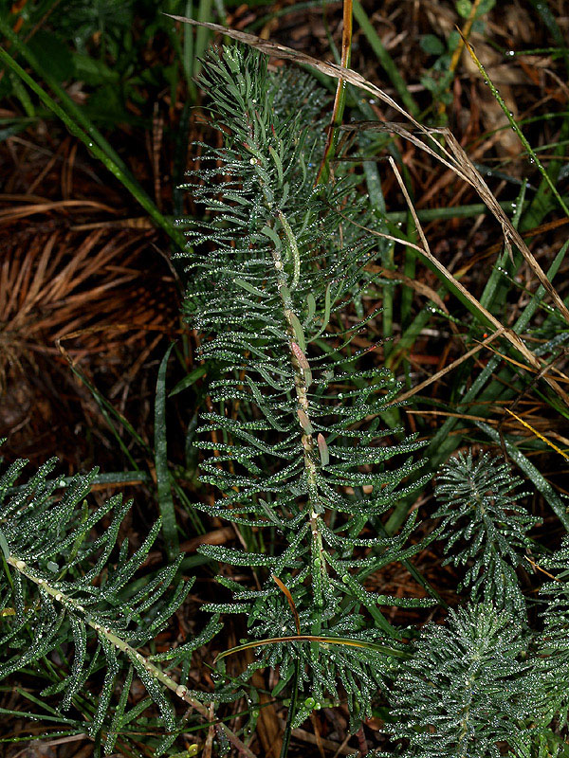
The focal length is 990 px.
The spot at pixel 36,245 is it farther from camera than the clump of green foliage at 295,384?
Yes.
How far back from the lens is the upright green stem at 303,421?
It's roughly 310 mm from the lens.
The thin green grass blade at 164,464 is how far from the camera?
Approximately 395 mm.
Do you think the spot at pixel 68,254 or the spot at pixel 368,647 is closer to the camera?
The spot at pixel 368,647 is nearer.
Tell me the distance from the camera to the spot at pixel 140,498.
435 mm or so.
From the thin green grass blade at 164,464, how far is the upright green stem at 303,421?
Straight line: 103 mm.
